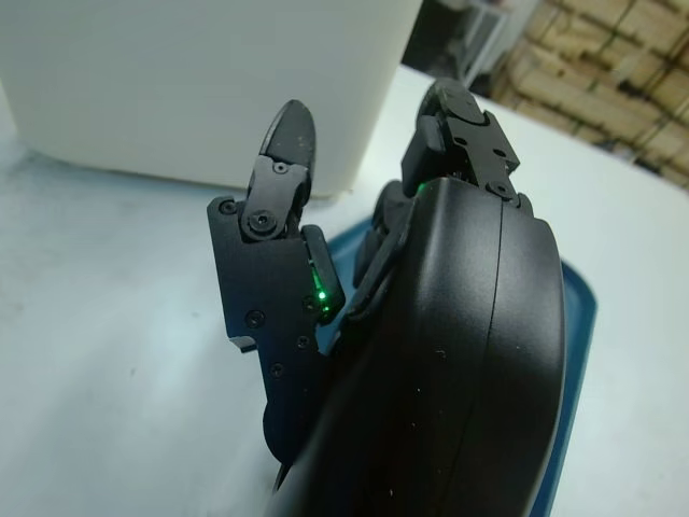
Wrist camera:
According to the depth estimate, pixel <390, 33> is 15.9 centimeters from the camera.
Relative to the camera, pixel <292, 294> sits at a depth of 7.4 centimeters.
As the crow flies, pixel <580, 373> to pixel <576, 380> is 0.8 centimeters.
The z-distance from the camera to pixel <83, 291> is 16.2 centimeters.
